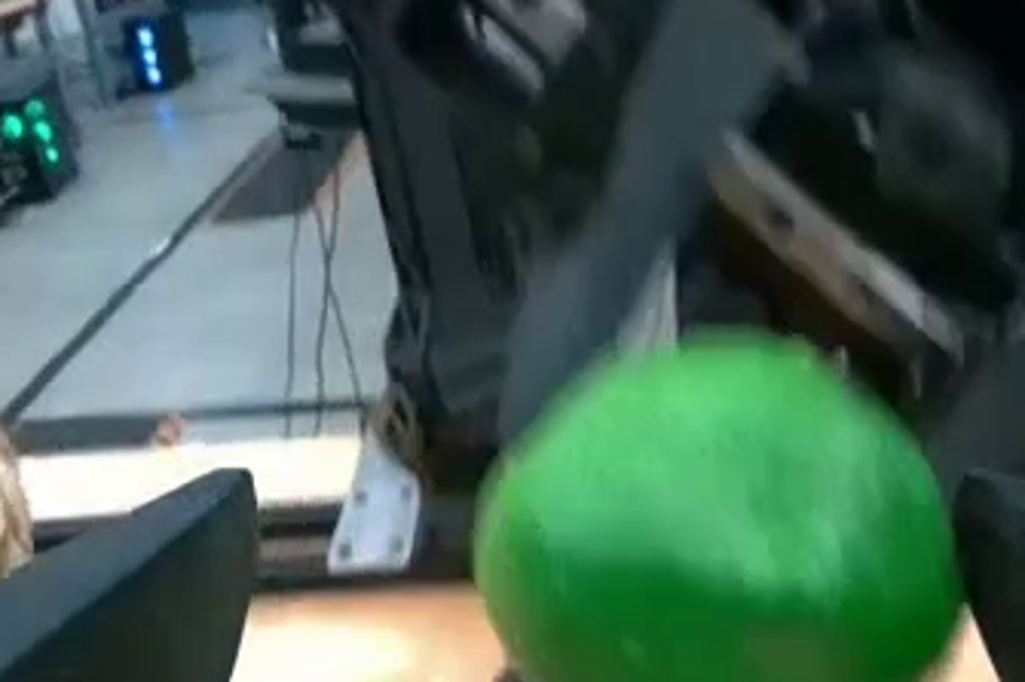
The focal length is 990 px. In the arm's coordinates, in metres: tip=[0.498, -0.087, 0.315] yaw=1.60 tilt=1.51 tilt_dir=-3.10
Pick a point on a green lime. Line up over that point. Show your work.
Green lime: at (723, 597)
Going straight down, the gripper lands at: (598, 527)
Offset right in the image ≈ 0.010 m
Offset up in the image ≈ -0.019 m
Image right, in the arm's axes = (cos(yaw), sin(yaw)) = (cos(1.60), sin(1.60)) = (-0.029, 1.000)
Image up, in the arm's axes = (-sin(yaw), cos(yaw)) = (-1.000, -0.029)
Move = offset right · image right + offset up · image up = 0.010 · (-0.029, 1.000) + (-0.019) · (-1.000, -0.029) = (0.019, 0.011) m
Target = tip + move = (0.498, -0.087) + (0.019, 0.011) = (0.517, -0.076) m
Length of the move = √(0.019² + 0.011²) = 0.022 m
Lined up before the move (within 0.02 m)? 0.022 ≥ 0.02, so no
